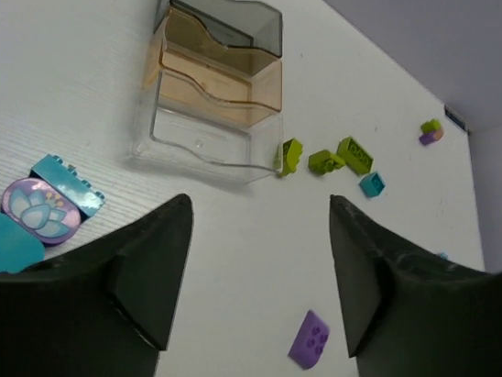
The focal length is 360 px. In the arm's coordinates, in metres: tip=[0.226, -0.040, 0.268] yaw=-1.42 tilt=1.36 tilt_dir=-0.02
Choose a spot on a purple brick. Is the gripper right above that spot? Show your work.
Purple brick: pixel (307, 350)
Where the gripper would land: (94, 267)
Gap right in the image ≈ 0.260 m
Gap up in the image ≈ -0.078 m
Image right, in the arm's axes = (cos(yaw), sin(yaw)) = (cos(-1.42), sin(-1.42)) = (0.150, -0.989)
Image up, in the arm's axes = (-sin(yaw), cos(yaw)) = (0.989, 0.150)
Move = gap right × image right + gap up × image up = 0.260 × (0.150, -0.989) + (-0.078) × (0.989, 0.150) = (-0.038, -0.269) m
Goal = tip + move = (0.226, -0.040) + (-0.038, -0.269) = (0.188, -0.309) m
Distance to move = √((-0.038)² + (-0.269)²) = 0.272 m
Lined up (within 0.02 m)? 0.272 ≥ 0.02, so no
